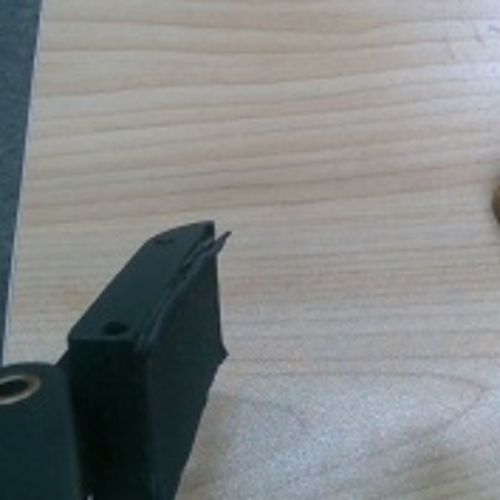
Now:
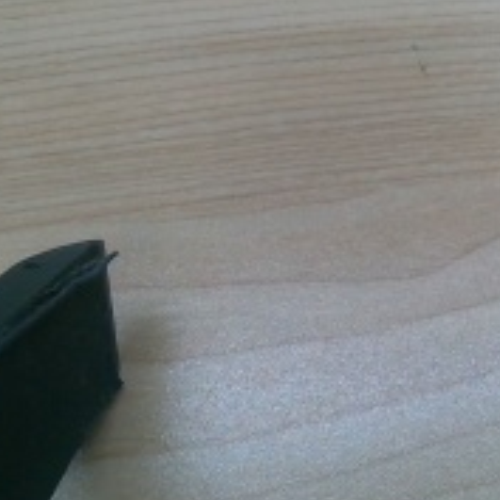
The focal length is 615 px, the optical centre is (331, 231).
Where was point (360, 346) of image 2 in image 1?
[323, 56]
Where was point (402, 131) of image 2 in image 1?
out of view
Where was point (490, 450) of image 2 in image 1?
[389, 96]
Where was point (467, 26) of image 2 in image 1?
out of view
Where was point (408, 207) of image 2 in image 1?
[345, 9]
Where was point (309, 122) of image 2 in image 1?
out of view
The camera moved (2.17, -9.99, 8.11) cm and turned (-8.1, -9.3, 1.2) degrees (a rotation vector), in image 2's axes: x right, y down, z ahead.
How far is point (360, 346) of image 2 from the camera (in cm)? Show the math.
Same point in image 1: (323, 56)
Lens distortion: small
Corrected for the turn = (323, 56) rotated by (8.1, 9.3, -1.2) degrees = (421, -46)
Parallax in y = -46 - 346 = -392 px
Pixels from centre = -46 - 231 = -277 px
Depth = (focal length * move down - pixels from centre * move ahead) / parallax = (615 * (-9.99) - (-277) * 8.11) / (-392) = (-6143.85 - (-2246.47)) / (-392) = -3897.38 / (-392) = 9.9 cm
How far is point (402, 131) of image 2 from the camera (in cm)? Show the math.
Same point in image 1: out of view, so can't triangulate
Depth by eye: about 11.9 cm
